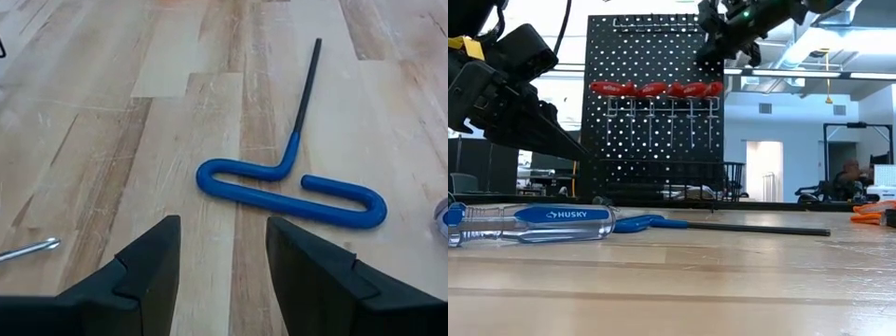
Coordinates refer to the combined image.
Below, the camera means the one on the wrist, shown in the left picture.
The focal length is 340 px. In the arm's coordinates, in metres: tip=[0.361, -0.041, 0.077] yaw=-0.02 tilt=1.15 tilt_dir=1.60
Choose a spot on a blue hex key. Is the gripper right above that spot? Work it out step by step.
Blue hex key: pixel (286, 204)
Going straight down, the gripper lands at: (229, 320)
Gap right in the picture ≈ 0.036 m
Gap up in the picture ≈ 0.057 m
Picture right, in the arm's axes = (cos(yaw), sin(yaw)) = (cos(-0.02), sin(-0.02)) = (1.000, -0.020)
Picture up, in the arm's axes = (-sin(yaw), cos(yaw)) = (0.020, 1.000)
Move = gap right * picture right + gap up * picture up = 0.036 * (1.000, -0.020) + 0.057 * (0.020, 1.000) = (0.037, 0.056) m
Target = tip + move = (0.361, -0.041) + (0.037, 0.056) = (0.398, 0.015) m
Distance to move = sqrt(0.037^2 + 0.056^2) = 0.067 m
Lined up (within 0.02 m)? 0.067 >= 0.02, so no
